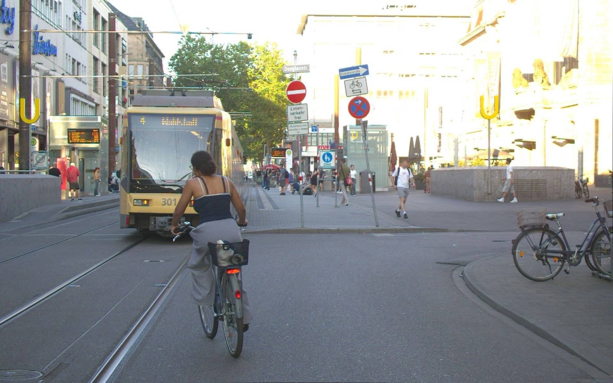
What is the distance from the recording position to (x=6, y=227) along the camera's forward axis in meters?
29.9

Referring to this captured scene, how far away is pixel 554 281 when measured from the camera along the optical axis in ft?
48.2

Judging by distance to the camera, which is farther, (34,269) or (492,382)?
(34,269)

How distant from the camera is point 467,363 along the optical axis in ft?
29.7

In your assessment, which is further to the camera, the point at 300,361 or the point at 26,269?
the point at 26,269

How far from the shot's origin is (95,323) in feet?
36.9

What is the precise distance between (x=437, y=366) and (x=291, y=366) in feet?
3.91

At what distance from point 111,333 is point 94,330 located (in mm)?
206

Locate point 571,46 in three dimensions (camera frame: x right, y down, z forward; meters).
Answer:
(18.10, -9.52, 74.14)

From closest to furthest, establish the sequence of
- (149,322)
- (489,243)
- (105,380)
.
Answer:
(105,380) < (149,322) < (489,243)

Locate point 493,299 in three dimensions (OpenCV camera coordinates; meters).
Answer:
(2.32, 1.37, 13.43)

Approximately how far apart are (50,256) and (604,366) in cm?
1305

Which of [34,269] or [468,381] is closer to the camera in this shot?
[468,381]

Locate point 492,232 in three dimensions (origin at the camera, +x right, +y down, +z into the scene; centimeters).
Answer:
(491, 116, 2850)

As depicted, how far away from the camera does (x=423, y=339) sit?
10325mm

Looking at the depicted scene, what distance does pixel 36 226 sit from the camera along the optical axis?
30.4 metres

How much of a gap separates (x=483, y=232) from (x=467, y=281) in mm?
12823

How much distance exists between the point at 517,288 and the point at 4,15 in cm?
5437

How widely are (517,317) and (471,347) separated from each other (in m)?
2.27

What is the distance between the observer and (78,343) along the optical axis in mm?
9881

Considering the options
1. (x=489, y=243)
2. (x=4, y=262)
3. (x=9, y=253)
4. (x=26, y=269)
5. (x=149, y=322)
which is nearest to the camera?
(x=149, y=322)

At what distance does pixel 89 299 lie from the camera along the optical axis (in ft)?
44.0

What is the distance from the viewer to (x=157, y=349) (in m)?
9.51
